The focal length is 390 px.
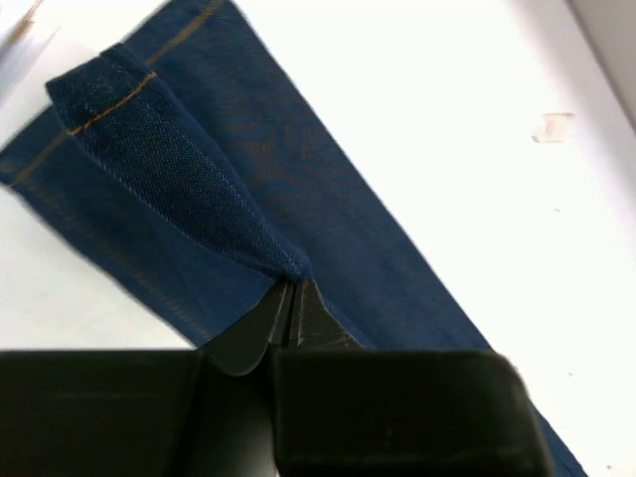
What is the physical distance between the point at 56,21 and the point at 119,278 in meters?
0.14

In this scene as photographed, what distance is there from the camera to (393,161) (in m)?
0.26

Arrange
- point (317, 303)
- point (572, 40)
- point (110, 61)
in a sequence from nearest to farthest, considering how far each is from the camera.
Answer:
point (317, 303) < point (110, 61) < point (572, 40)

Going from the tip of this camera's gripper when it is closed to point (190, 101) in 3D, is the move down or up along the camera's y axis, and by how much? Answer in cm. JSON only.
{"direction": "up", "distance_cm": 9.4}

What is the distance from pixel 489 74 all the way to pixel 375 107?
8.1cm

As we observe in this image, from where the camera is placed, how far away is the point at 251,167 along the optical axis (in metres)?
0.23

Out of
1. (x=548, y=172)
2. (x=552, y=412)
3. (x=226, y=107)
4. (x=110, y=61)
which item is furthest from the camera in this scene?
(x=552, y=412)

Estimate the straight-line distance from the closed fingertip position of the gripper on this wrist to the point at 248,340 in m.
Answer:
0.06

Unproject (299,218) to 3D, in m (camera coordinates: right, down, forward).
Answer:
(-0.007, -0.016, 0.254)

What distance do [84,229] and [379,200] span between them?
7.35 inches

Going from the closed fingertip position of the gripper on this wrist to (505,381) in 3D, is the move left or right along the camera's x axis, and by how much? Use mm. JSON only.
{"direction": "right", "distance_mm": 22}

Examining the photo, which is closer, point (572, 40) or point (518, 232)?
point (572, 40)

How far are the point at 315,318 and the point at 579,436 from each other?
1.666 ft

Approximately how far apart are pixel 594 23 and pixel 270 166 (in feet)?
0.75

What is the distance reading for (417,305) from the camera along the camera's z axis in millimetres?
309

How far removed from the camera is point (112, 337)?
0.26 m

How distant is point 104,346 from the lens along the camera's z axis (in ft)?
0.87

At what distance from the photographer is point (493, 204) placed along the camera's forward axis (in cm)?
29.4

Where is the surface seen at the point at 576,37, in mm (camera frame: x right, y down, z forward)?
(178, -137, 258)

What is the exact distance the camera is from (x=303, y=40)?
22.1cm

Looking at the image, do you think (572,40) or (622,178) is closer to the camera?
(572,40)

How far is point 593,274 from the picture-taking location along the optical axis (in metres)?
0.35

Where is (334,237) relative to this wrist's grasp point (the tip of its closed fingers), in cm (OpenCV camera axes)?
(2.2, -2.0, 11.8)

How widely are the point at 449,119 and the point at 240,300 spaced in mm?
183

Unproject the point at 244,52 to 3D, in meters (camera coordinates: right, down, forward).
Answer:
(-0.036, -0.105, 0.215)

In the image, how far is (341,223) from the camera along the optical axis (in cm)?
26.7

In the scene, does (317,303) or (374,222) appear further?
(374,222)
